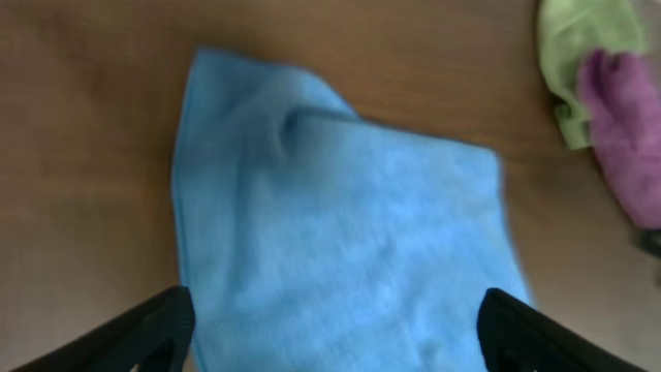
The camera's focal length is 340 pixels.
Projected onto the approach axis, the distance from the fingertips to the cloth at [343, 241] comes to 13.5 cm.
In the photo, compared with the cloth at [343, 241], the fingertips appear lower.
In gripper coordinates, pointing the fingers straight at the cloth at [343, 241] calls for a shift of 0.8 cm right and 7.4 cm down.
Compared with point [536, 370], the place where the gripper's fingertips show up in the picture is higher.
